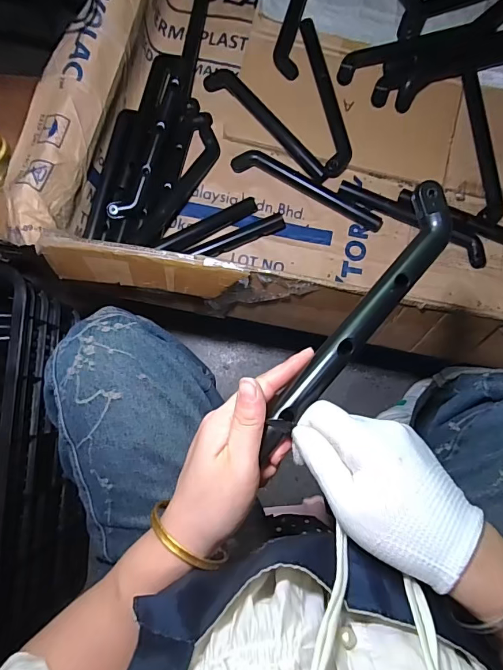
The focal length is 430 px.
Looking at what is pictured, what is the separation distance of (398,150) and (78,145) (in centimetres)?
47.1

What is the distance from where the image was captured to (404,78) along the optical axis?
0.655 m

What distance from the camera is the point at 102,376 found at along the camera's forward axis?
0.420m

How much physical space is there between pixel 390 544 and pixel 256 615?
85mm

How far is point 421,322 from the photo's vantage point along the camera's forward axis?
1.837ft

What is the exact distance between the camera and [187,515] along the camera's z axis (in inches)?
10.78

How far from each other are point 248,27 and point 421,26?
0.882 feet

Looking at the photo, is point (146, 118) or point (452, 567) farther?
point (146, 118)

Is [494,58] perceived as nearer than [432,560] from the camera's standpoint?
No

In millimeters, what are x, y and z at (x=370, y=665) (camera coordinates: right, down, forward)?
(62, 172, 223)

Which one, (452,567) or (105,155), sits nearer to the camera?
(452,567)

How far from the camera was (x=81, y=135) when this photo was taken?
54.8 cm

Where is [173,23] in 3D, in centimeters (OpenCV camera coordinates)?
(-12.6, -50.1, 69.1)

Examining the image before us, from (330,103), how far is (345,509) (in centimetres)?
62.5

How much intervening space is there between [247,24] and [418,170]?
1.175 feet

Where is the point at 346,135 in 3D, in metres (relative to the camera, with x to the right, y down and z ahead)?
(0.148, -0.310, 0.668)

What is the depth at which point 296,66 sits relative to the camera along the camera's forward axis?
0.665 metres

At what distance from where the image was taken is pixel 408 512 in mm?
246

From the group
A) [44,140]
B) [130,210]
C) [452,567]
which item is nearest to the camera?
[452,567]

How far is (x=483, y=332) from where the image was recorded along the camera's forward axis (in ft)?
1.806

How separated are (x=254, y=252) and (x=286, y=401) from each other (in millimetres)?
391

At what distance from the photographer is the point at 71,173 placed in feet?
1.811

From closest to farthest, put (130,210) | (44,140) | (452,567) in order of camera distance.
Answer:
(452,567) → (44,140) → (130,210)
